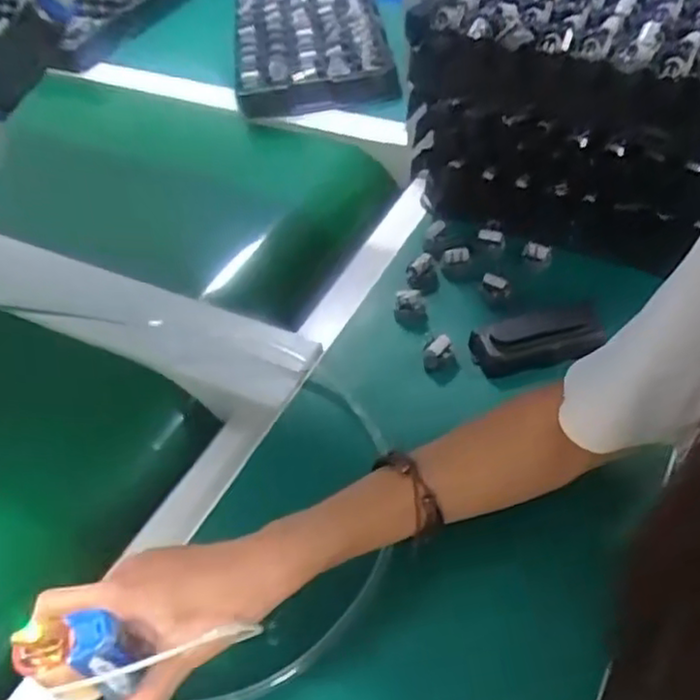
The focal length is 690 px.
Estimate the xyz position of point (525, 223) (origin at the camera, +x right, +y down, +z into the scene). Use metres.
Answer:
(0.171, -0.121, 0.678)

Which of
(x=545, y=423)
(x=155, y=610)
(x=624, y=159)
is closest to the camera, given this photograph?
(x=155, y=610)

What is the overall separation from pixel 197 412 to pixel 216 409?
0.067 feet

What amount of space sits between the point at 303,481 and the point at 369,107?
56.3 cm

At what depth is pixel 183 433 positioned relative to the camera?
0.642 metres

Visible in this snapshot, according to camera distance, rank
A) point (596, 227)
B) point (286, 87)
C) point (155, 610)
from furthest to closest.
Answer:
point (286, 87) → point (596, 227) → point (155, 610)

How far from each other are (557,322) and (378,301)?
0.164 meters

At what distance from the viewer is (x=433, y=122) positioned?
67.5cm

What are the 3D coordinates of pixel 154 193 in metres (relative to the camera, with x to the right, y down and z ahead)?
(-0.258, -0.204, 0.951)

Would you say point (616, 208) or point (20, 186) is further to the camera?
point (20, 186)

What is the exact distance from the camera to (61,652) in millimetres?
350

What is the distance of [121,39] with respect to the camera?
1.171 m

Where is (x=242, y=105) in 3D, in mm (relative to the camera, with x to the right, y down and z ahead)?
(-131, -297, 889)

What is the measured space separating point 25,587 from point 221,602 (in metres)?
0.342

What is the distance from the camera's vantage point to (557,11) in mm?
608

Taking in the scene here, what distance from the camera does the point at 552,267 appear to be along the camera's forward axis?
25.32 inches

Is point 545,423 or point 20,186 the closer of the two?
point 545,423

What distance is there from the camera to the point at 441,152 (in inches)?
27.14

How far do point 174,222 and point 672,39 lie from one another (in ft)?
2.182

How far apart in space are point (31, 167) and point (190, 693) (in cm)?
69.4

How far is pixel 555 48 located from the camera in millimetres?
564

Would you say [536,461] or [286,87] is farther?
[286,87]

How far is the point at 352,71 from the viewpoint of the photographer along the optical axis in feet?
2.992
